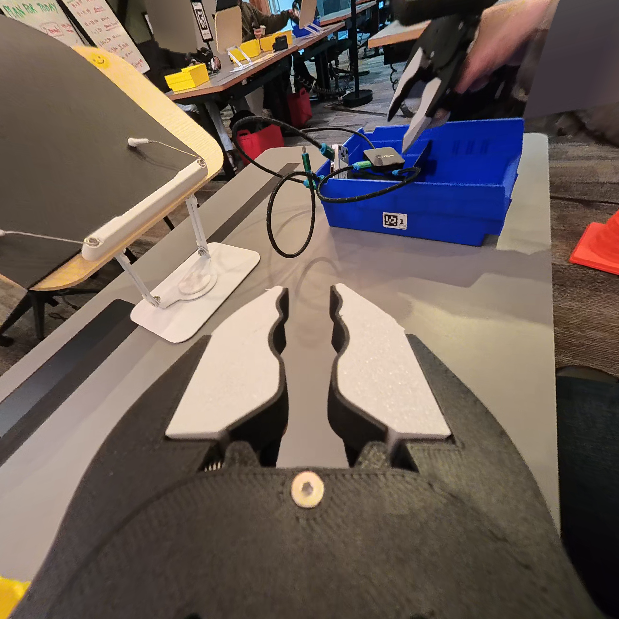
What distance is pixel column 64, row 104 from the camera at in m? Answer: 0.335 m
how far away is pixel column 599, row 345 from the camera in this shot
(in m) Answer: 0.925 m
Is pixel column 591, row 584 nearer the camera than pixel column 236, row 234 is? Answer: yes
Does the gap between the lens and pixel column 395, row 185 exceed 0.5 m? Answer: no
